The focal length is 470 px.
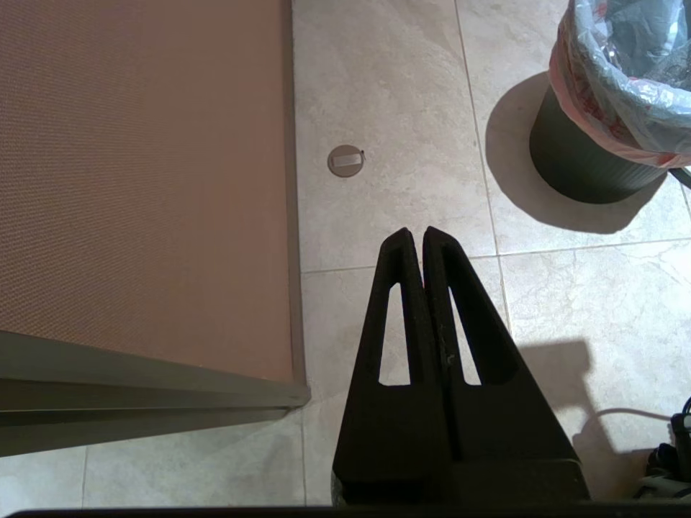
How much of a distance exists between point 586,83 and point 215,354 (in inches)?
17.67

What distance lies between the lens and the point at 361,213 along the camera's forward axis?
746 mm

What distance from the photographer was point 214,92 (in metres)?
0.42

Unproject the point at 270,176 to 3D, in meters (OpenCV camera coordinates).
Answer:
(-0.093, -0.102, 0.594)

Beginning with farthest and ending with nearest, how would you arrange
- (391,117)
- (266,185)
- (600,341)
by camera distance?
1. (391,117)
2. (600,341)
3. (266,185)

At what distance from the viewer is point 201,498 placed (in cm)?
64.4

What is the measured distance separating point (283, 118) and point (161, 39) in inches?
15.17

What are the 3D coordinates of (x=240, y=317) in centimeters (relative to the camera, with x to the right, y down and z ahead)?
(-9.2, 5.2, 42.0)

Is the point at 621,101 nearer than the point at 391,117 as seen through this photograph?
Yes

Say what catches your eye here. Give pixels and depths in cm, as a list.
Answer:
- small black bin (579, 165): 61.9 cm

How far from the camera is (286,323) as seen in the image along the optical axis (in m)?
0.60

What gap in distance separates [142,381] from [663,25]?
2.211 feet

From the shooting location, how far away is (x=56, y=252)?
0.21 m

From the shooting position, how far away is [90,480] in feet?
2.16

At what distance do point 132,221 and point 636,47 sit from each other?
2.062 ft

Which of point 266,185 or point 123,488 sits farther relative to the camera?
point 123,488

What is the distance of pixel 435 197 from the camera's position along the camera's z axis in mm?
748

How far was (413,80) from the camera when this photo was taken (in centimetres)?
83.4
